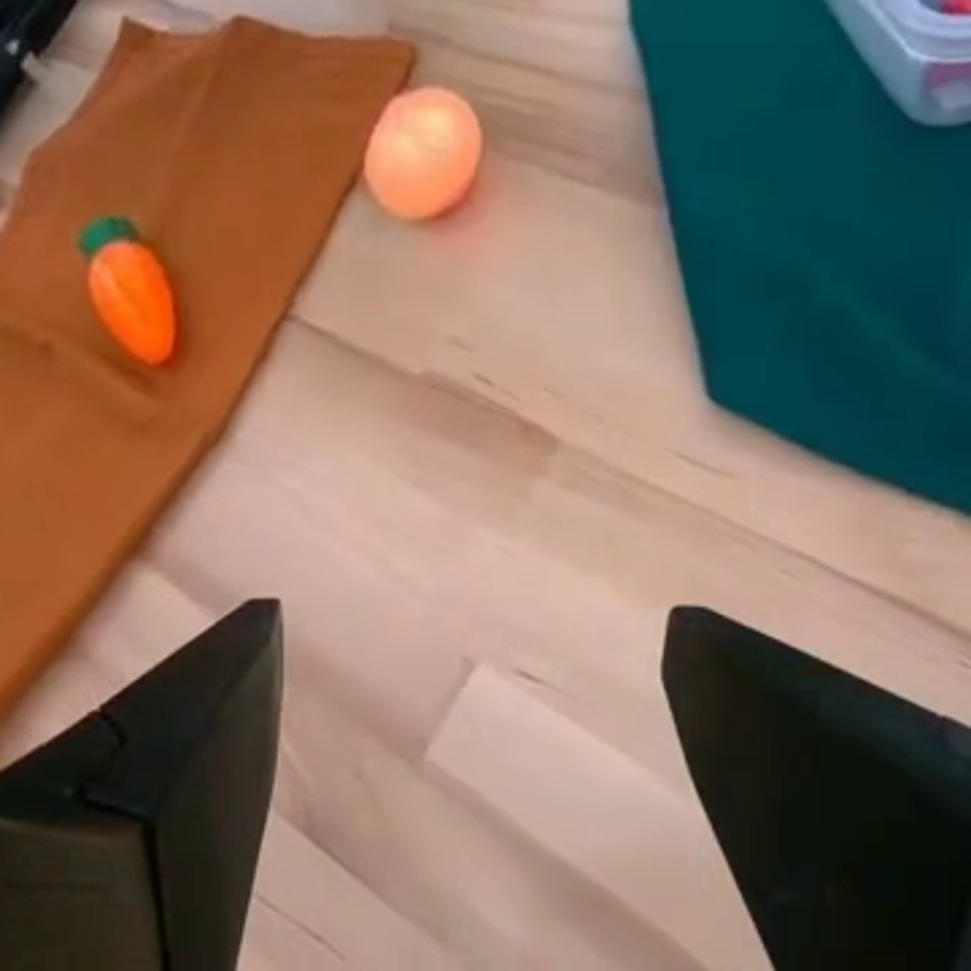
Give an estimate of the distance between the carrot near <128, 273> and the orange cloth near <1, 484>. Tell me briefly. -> Best guess: 0.131 m.
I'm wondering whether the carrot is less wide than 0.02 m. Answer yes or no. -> no
